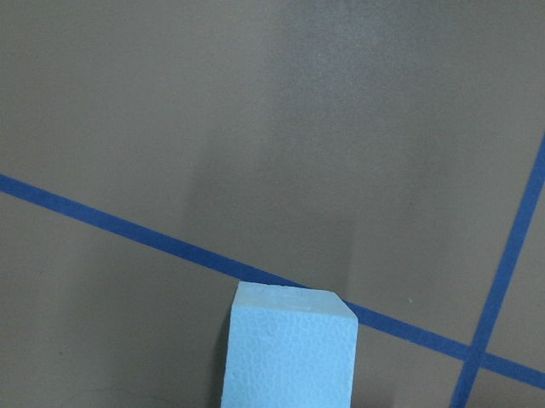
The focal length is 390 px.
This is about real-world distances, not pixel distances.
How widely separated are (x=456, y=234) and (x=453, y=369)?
0.084m

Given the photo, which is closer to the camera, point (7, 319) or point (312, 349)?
point (312, 349)

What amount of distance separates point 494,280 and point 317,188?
0.407ft

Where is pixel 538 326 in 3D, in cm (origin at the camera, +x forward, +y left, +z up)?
(24.3, -16.5, -7.7)

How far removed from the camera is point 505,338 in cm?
24.3

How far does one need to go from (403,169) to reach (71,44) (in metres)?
0.217

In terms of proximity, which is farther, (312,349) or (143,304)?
(143,304)

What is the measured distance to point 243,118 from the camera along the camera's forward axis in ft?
0.790

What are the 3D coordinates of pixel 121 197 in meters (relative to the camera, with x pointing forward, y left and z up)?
(0.239, 0.092, 0.003)

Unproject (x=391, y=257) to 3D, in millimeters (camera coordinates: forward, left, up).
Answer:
(242, -73, -34)

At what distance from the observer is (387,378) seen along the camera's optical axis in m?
0.241

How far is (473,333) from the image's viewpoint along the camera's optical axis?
9.54 inches

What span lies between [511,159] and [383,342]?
0.454ft

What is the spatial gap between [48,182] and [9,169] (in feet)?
0.082

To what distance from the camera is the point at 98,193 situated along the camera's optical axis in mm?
238

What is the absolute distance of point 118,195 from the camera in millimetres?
239

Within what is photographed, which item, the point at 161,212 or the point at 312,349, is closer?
the point at 312,349

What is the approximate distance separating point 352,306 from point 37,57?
0.804 ft

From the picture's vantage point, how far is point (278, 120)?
0.241 meters

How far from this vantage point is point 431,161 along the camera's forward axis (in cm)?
24.3

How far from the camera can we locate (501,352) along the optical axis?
24.3 cm
